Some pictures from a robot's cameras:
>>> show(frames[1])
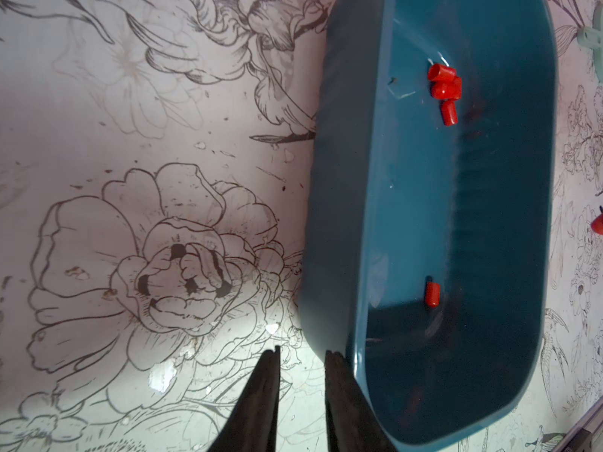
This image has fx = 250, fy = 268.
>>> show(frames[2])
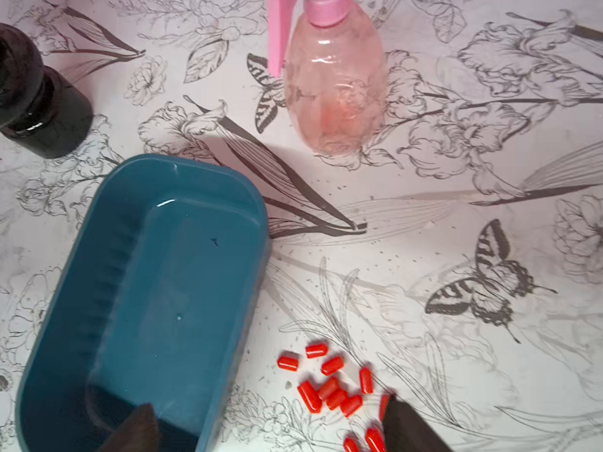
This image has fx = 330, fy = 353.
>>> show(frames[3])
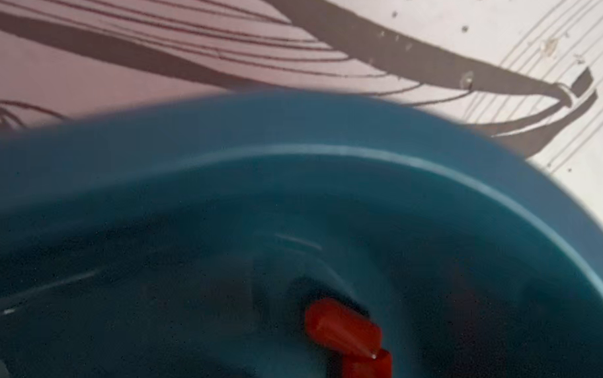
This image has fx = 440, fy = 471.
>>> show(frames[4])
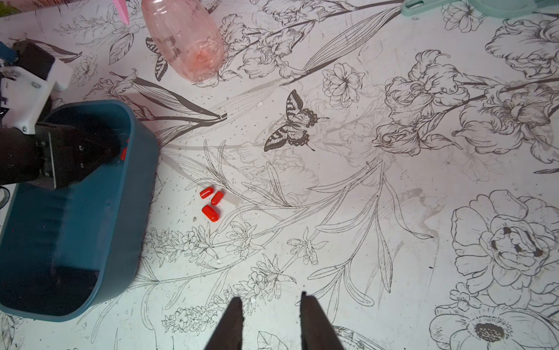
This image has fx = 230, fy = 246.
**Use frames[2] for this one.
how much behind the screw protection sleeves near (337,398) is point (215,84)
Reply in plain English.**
11.4 cm farther.

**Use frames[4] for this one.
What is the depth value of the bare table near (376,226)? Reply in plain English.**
Somewhere near 26.4 cm.

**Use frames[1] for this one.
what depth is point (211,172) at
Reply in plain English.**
12.4 cm, roughly.

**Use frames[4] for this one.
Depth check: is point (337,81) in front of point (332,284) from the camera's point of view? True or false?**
False

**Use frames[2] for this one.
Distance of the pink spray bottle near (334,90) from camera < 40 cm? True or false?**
True

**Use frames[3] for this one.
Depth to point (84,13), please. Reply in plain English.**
The camera is 9.3 cm from point (84,13).

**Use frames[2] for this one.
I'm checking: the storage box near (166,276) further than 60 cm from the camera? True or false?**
False

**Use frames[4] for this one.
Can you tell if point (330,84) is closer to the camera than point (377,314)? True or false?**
False

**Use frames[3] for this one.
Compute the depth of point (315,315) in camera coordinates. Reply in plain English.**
Roughly 9.6 cm.

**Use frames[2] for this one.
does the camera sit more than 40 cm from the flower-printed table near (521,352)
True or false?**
False

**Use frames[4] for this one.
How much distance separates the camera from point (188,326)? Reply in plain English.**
Point (188,326) sits about 27.2 cm away.

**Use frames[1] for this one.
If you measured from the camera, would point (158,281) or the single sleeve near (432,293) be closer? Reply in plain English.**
Point (158,281) is the nearer one.

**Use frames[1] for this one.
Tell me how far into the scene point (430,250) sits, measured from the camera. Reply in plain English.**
The camera is 20.2 cm from point (430,250).

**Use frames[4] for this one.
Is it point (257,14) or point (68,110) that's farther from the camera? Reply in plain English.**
I'd go with point (257,14).

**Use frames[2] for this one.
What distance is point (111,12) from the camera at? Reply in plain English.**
The camera is 43.8 cm from point (111,12).

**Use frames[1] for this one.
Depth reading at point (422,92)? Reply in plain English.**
Depth: 19.4 cm.

